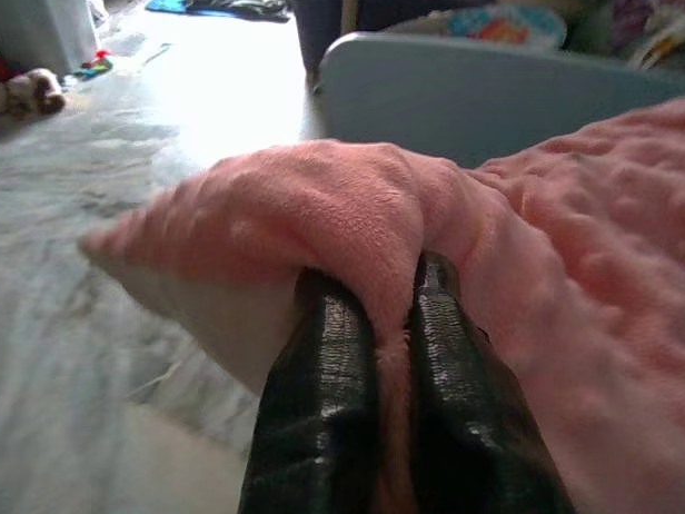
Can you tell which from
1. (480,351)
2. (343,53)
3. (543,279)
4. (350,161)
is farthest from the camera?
(343,53)

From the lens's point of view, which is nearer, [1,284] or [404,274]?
[404,274]

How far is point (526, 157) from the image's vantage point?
0.739 feet

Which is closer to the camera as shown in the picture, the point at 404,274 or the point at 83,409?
the point at 404,274

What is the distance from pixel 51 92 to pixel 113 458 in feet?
4.064

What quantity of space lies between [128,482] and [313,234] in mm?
900

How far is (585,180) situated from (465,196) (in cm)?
10.0

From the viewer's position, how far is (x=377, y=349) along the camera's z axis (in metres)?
0.068

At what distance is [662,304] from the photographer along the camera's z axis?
13.1 centimetres

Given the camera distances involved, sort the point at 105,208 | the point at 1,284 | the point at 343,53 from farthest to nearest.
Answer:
the point at 105,208
the point at 1,284
the point at 343,53

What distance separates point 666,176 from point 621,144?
0.047 meters

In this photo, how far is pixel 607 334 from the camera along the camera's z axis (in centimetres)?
12.4

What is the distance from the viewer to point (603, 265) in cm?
14.4

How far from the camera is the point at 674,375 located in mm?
116

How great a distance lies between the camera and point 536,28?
1358mm

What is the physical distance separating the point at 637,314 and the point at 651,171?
85 mm

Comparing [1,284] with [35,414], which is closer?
[35,414]

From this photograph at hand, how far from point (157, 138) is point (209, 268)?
4.827 ft

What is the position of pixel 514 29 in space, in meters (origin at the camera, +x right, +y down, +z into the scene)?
(0.534, -0.708, 1.393)

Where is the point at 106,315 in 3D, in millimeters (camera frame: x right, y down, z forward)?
(-518, 128, 988)

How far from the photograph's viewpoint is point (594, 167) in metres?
0.197

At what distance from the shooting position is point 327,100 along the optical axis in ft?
1.470

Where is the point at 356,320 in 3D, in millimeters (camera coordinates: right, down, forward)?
(2, 10, 69)
